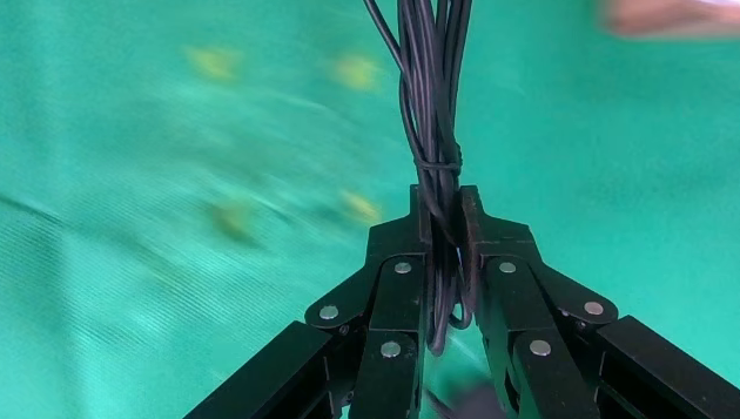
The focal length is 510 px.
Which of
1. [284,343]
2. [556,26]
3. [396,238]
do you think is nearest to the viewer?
[284,343]

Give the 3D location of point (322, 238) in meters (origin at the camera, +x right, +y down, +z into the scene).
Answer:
(-0.018, 0.012, 0.207)

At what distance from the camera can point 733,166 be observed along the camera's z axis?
0.271 metres

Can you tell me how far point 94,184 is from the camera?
180mm

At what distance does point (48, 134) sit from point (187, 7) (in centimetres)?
6.1

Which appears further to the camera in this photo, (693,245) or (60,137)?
(693,245)

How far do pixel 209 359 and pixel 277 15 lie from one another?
0.132 m

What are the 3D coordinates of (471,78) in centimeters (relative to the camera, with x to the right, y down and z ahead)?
(4.4, -5.6, 21.5)

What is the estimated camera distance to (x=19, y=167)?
0.173m

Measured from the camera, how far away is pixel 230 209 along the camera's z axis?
195 millimetres

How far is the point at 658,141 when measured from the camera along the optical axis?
0.827 feet

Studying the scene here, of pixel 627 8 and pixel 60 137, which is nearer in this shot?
pixel 60 137

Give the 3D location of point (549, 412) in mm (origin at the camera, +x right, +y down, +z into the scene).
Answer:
(27, 30, 74)

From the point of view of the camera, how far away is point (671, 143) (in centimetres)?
25.5

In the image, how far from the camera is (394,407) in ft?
0.255

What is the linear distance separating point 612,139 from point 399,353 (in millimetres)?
201

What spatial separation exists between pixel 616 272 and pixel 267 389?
22.6cm

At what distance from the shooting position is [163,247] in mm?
190

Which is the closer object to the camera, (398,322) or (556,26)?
(398,322)

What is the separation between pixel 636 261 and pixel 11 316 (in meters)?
0.272

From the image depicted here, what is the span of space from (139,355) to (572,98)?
21.1 cm

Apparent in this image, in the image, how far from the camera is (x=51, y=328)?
0.184 m

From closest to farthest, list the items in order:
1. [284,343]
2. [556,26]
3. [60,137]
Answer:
[284,343] → [60,137] → [556,26]
